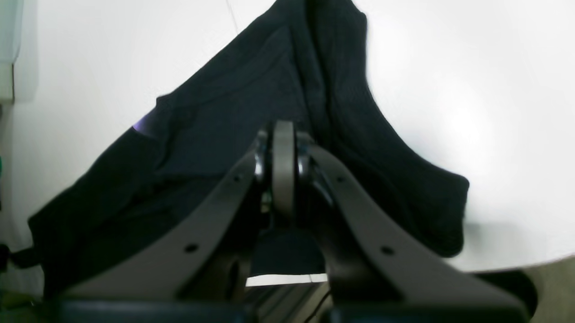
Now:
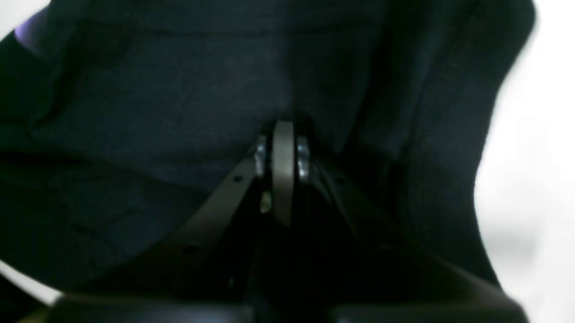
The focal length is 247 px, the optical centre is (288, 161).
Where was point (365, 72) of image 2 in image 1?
[317, 59]
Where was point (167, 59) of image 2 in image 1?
[224, 91]
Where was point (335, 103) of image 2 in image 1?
[307, 80]
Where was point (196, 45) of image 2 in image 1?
[236, 79]
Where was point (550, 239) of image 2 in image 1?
[449, 106]
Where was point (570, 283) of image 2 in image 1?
[477, 129]
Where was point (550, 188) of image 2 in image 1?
[434, 78]
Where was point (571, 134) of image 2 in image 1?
[430, 47]
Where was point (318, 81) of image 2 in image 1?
[297, 73]
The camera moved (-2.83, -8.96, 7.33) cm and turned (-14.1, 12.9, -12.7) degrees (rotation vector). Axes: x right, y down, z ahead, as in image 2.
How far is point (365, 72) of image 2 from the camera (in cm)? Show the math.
Same point in image 1: (317, 59)
Lens distortion: small
Without the rotation = (317, 59) rotated by (14.1, -12.9, 12.7) degrees = (294, -16)
Disparity in y = -16 - 72 = -88 px
Pixels from centre = -16 - 161 = -177 px
Depth = (focal length * move down - pixels from centre * move ahead) / disparity = (247 * (-8.96) - (-177) * 7.33) / (-88) = (-2213.12 - (-1297.41)) / (-88) = -915.71 / (-88) = 10.4 cm
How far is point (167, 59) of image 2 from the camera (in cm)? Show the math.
Same point in image 1: (224, 91)
Lens distortion: small
Without the rotation = (224, 91) rotated by (14.1, -12.9, 12.7) degrees = (177, -14)
Disparity in y = -14 - 59 = -73 px
Pixels from centre = -14 - 161 = -175 px
Depth = (focal length * move down - pixels from centre * move ahead) / disparity = (247 * (-8.96) - (-175) * 7.33) / (-73) = (-2213.12 - (-1282.75)) / (-73) = -930.37 / (-73) = 12.7 cm
